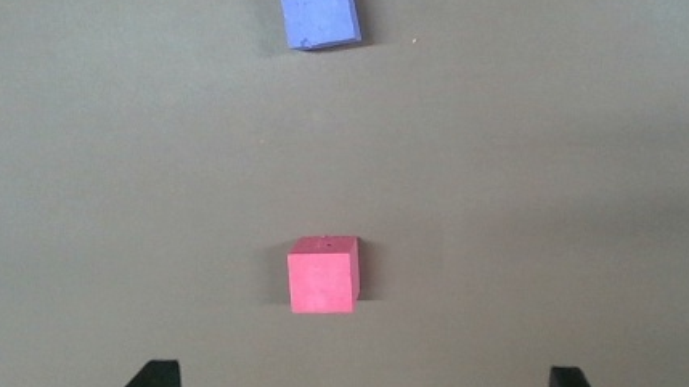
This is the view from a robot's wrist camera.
- What's the grasp width for the red-pink cube at [323, 262]?
- 0.07 m
- Checking: how far is the purple-blue cube at [320, 10] from the red-pink cube at [323, 262]?
- 0.23 m
